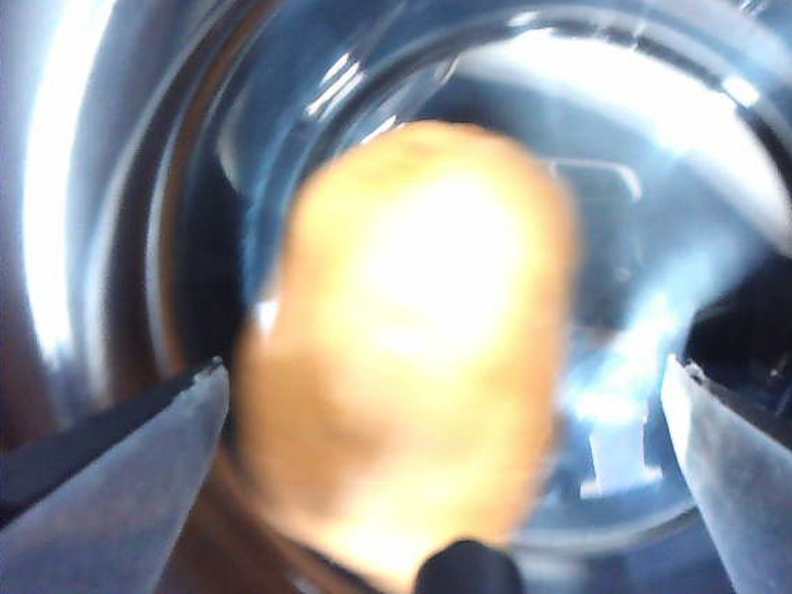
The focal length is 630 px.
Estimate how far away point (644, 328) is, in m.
0.167
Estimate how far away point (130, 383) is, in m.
0.120
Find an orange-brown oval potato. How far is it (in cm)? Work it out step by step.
Pixel: (396, 383)
Endpoints: (246, 332), (556, 375)
Span in the image = √((556 - 246)² + (375 - 332)²) = 313 px
Physical span ≈ 5.7 cm
Distance from the camera = focal length × physical span / span in the image = 630 × 5.7 / 313 = 11.5 cm
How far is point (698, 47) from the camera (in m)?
0.163
